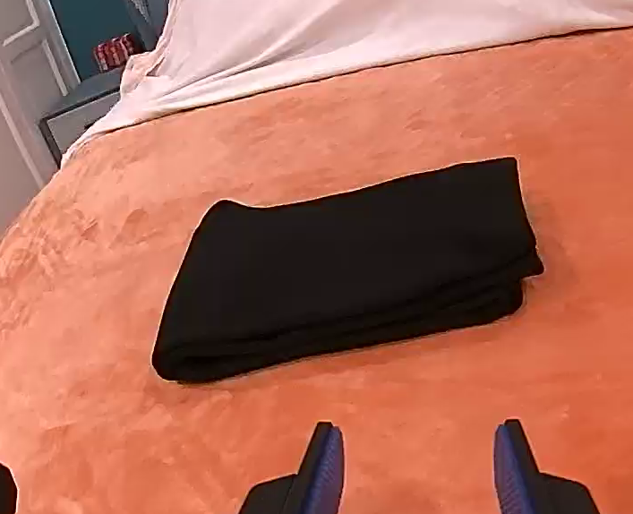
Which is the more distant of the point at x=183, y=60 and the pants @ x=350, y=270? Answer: The point at x=183, y=60
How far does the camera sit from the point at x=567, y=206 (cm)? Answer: Approx. 50.7 cm
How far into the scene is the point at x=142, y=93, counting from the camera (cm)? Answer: Approx. 130.2 cm
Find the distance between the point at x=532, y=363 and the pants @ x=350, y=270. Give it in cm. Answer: Approx. 15.8 cm
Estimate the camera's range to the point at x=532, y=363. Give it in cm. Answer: Approx. 36.9 cm
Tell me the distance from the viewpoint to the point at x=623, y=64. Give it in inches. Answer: Approx. 30.3 in
